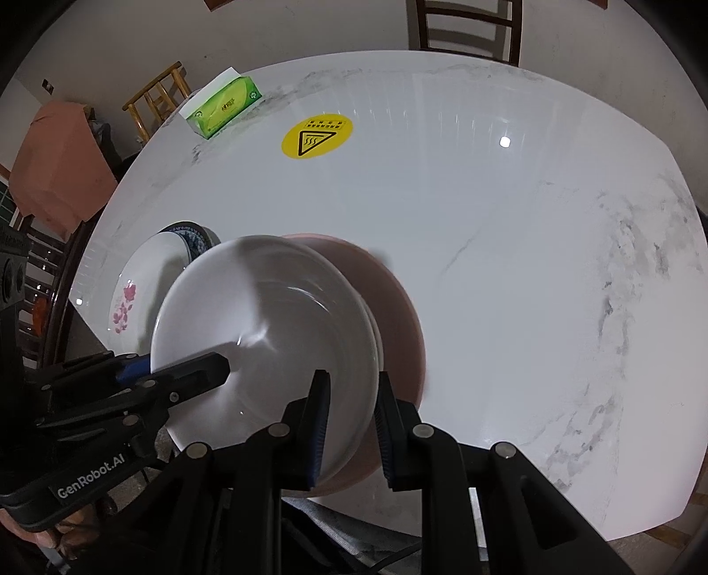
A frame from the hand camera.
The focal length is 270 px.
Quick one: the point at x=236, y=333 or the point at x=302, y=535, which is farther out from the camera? The point at x=302, y=535
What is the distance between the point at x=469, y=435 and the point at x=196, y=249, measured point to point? 12.2 in
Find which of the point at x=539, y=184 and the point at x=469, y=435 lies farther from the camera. The point at x=539, y=184
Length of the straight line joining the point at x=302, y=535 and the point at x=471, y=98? 22.6 in
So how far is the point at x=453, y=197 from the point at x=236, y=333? 8.7 in
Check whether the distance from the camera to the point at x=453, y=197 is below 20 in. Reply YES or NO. YES
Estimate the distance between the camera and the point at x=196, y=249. 10.0 in
